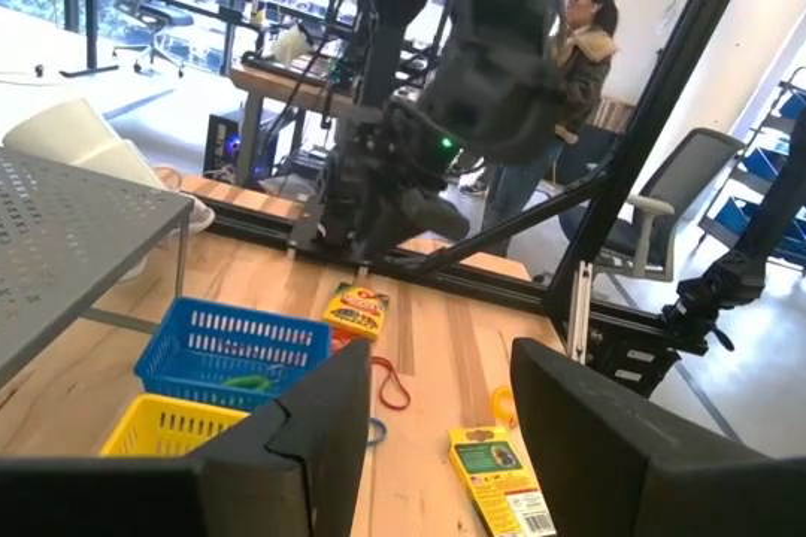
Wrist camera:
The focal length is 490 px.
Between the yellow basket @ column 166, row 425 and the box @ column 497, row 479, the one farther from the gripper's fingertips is the box.
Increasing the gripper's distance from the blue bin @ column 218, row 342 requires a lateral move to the right.
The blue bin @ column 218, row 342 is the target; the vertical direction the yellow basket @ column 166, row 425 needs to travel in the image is up.
